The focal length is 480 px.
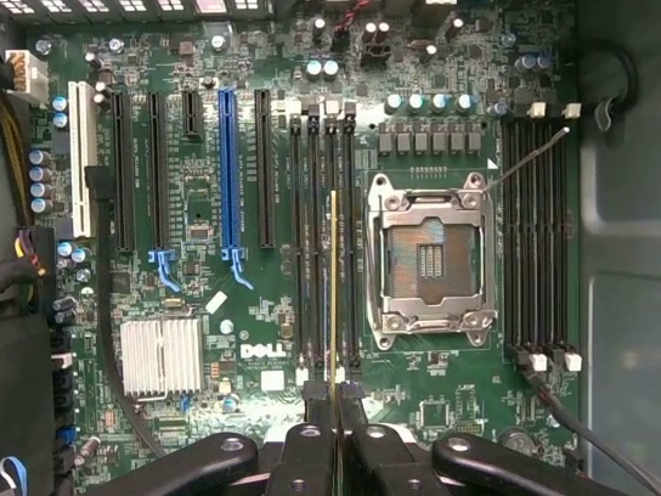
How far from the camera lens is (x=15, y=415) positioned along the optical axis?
214 millimetres

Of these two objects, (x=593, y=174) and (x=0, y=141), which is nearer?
(x=0, y=141)

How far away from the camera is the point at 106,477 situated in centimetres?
27.6

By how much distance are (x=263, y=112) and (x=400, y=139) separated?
0.265ft

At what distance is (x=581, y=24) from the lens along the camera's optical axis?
0.942 feet

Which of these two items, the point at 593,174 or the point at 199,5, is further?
the point at 593,174

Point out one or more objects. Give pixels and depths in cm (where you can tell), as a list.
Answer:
- open processor socket (427,257): 28.4 cm
- heatsink (160,355): 27.1 cm
- ram (335,281)

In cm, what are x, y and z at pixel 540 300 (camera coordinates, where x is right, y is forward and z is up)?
(12.4, 28.8, -3.1)

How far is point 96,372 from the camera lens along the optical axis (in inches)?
10.83

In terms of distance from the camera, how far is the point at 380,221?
28.1cm

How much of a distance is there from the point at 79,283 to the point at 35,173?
0.067 m

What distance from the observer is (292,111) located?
26.8cm

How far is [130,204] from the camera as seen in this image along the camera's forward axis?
10.68 inches

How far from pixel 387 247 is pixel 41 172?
20.2cm

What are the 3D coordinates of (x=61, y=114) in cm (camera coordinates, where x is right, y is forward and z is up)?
(-15.2, 26.2, 7.5)

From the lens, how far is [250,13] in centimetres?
27.0

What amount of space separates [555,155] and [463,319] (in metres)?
0.112
